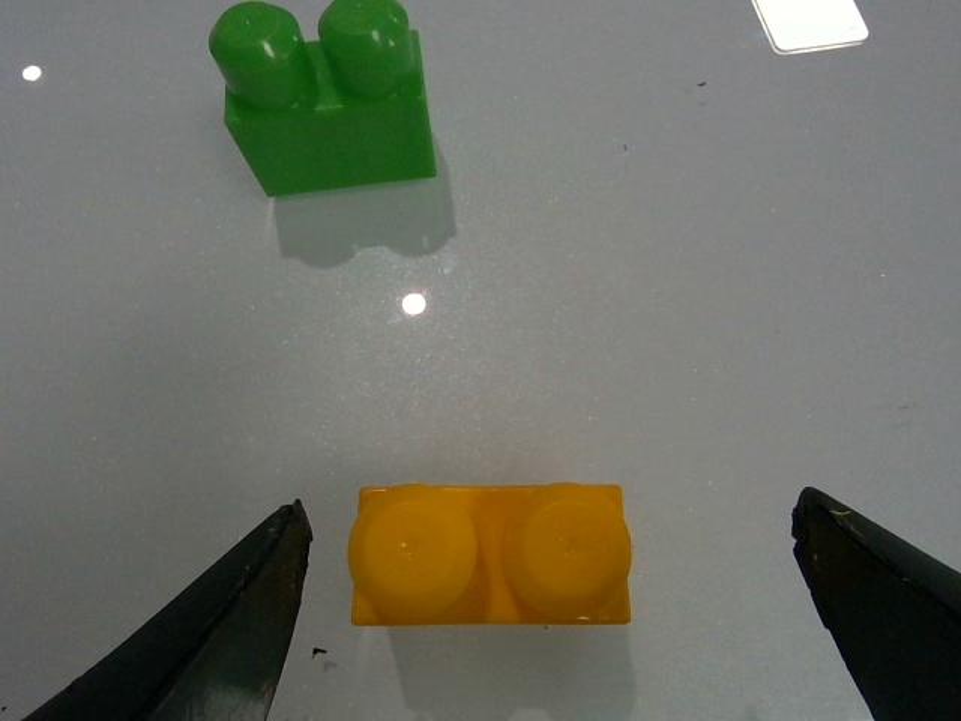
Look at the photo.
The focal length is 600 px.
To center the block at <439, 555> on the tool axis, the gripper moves 0.017 meters left and 0.020 meters down.
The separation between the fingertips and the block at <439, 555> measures 0.027 meters.
